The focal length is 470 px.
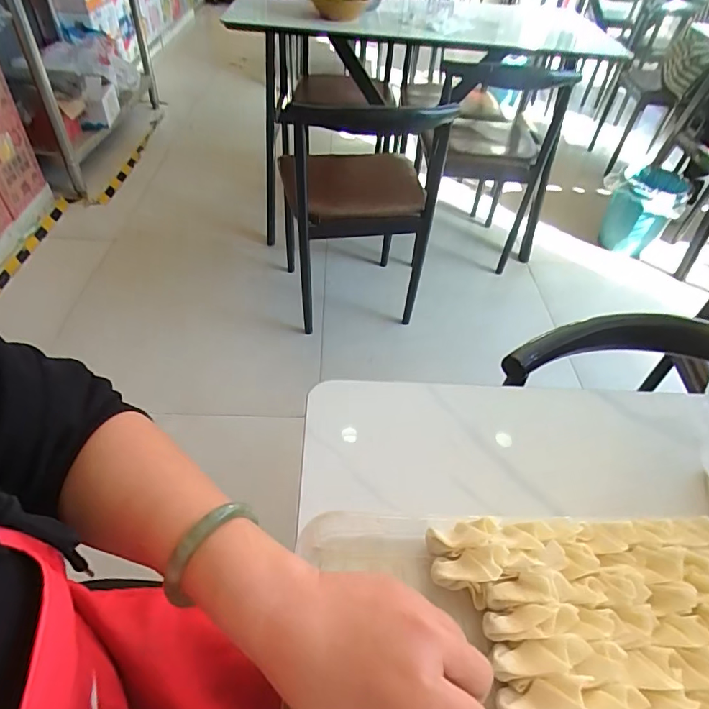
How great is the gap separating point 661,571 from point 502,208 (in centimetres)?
194.6

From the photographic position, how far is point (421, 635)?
22.6 cm

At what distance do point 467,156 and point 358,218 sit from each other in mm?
585

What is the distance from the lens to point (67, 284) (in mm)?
1696

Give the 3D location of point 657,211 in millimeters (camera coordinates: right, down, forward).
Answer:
(1083, -513, 1696)

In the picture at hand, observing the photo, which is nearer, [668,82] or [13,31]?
[13,31]

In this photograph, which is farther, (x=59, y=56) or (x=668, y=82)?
(x=59, y=56)

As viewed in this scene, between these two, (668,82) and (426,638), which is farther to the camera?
(668,82)

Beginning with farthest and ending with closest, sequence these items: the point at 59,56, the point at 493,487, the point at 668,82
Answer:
the point at 59,56, the point at 668,82, the point at 493,487

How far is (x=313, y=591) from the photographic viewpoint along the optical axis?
246mm

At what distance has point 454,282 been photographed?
1.612 meters

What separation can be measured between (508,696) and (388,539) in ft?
0.377

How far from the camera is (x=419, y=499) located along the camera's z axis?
362 mm

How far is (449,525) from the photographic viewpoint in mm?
326

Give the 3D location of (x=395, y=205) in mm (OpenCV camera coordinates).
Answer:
(103, -377, 1199)

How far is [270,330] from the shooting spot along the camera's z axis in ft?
4.978

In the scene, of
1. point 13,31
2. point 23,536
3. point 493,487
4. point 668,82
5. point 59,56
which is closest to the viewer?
point 23,536

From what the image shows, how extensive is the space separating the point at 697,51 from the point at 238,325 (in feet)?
6.617

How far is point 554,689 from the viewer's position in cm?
25.6

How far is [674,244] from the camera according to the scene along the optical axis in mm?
1898

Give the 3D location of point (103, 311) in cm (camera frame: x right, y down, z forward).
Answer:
(-90.2, -15.4, 170.9)

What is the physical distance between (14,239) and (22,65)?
571 millimetres

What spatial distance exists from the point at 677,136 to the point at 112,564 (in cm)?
230.7
